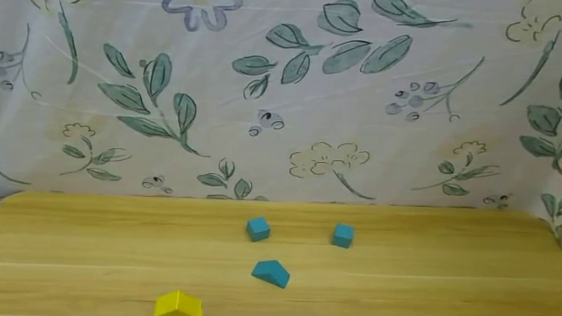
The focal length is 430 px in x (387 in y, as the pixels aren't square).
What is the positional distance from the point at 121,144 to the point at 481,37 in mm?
536

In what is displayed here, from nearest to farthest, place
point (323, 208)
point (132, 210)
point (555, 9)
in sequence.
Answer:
point (555, 9) < point (132, 210) < point (323, 208)

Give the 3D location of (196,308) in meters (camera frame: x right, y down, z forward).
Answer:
(-0.111, 0.219, 0.548)

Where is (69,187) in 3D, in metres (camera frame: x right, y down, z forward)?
(-0.374, 0.058, 0.722)

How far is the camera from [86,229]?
674mm

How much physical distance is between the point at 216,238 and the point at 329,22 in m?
0.410

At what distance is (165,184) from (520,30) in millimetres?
576

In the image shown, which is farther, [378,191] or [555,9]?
[378,191]

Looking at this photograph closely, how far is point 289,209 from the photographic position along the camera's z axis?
0.780 meters

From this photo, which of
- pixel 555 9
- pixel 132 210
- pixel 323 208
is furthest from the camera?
pixel 323 208

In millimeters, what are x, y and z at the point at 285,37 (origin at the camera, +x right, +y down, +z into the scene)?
(5, -172, 553)

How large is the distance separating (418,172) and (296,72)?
1.035 ft

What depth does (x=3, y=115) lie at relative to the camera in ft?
2.037

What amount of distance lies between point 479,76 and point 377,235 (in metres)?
0.322

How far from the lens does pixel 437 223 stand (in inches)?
31.53

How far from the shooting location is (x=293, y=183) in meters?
0.764

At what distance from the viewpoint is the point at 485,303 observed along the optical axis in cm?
67.4

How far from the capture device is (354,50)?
0.576 m

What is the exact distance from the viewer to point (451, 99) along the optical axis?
0.651m

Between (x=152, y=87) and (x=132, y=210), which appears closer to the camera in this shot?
(x=152, y=87)

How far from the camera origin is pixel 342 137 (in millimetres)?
692

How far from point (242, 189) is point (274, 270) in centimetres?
17.5

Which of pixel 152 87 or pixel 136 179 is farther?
pixel 136 179
